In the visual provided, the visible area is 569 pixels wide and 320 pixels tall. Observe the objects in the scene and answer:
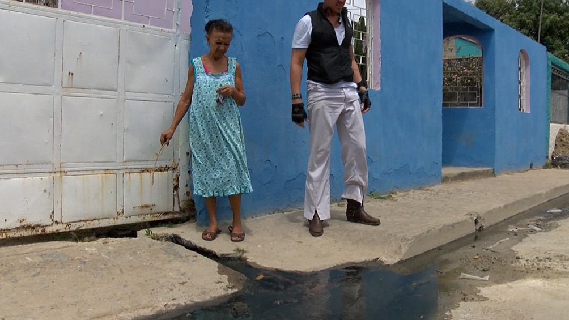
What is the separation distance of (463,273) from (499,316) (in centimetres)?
74

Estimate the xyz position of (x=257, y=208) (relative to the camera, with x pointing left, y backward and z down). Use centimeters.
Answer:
(22, -405, 40)

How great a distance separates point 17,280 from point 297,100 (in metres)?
2.02

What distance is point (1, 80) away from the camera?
115 inches

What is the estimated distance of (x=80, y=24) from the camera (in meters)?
3.23

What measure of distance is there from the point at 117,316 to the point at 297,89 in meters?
1.95

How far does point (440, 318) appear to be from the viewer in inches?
94.1

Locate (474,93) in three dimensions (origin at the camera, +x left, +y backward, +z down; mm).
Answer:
(-3473, -9050, -1212)

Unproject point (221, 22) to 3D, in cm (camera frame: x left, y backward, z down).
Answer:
(41, -323, -90)

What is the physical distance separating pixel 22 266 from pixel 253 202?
5.89ft

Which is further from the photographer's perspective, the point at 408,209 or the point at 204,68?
the point at 408,209

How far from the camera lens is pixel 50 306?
230 centimetres

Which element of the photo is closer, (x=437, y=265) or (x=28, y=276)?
(x=28, y=276)

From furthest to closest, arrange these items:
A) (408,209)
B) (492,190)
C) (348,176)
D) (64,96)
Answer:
(492,190), (408,209), (348,176), (64,96)

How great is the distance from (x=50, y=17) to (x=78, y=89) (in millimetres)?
467

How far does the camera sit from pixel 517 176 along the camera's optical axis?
8904mm

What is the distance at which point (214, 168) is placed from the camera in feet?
10.9

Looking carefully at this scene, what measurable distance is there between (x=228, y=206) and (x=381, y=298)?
59.5 inches

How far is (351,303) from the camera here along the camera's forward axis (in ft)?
8.55

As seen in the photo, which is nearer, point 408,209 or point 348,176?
point 348,176

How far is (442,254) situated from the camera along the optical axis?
366cm

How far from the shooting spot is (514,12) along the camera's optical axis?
83.3 feet

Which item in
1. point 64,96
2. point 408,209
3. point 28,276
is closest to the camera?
point 28,276
